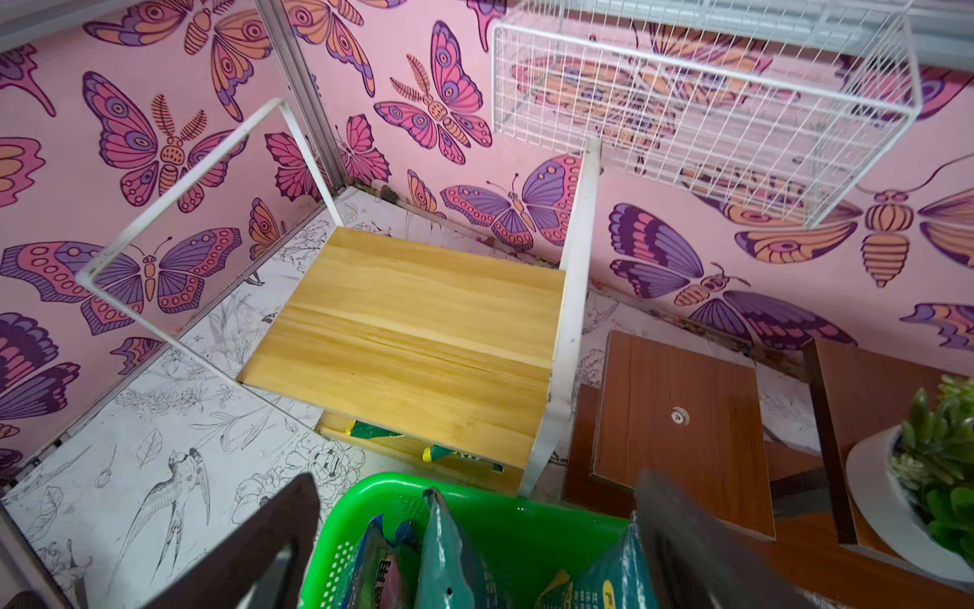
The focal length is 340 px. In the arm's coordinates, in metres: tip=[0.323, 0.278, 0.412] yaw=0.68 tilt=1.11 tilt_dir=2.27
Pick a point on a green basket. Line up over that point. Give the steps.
Green basket: pixel (370, 491)
Spot straight below the gripper: (490, 559)
Error right in the picture ~ -0.130 m
Error up in the picture ~ 0.052 m
Picture right, in the arm's axes = (cos(yaw), sin(yaw)) = (cos(0.68), sin(0.68)) = (0.778, 0.629)
Picture up, in the arm's axes = (-sin(yaw), cos(yaw)) = (-0.629, 0.778)
Move = error right * picture right + error up * picture up = -0.130 * (0.778, 0.629) + 0.052 * (-0.629, 0.778) = (-0.134, -0.041) m
Goal = tip + move = (0.323, 0.278) + (-0.134, -0.041) = (0.189, 0.237) m
Distance to move = sqrt((-0.134)**2 + (-0.041)**2) = 0.140 m
Already lined up (within 0.02 m)? 0.140 >= 0.02, so no
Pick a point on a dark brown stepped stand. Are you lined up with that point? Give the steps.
Dark brown stepped stand: pixel (680, 416)
Spot straight below the gripper: (490, 559)
Error right in the picture ~ 0.190 m
Error up in the picture ~ 0.103 m
Picture right, in the arm's axes = (cos(yaw), sin(yaw)) = (cos(0.68), sin(0.68)) = (0.778, 0.629)
Picture up, in the arm's axes = (-sin(yaw), cos(yaw)) = (-0.629, 0.778)
Move = error right * picture right + error up * picture up = 0.190 * (0.778, 0.629) + 0.103 * (-0.629, 0.778) = (0.083, 0.200) m
Goal = tip + move = (0.323, 0.278) + (0.083, 0.200) = (0.406, 0.478) m
Distance to move = sqrt(0.083**2 + 0.200**2) = 0.217 m
Lined up (within 0.02 m)? 0.217 >= 0.02, so no
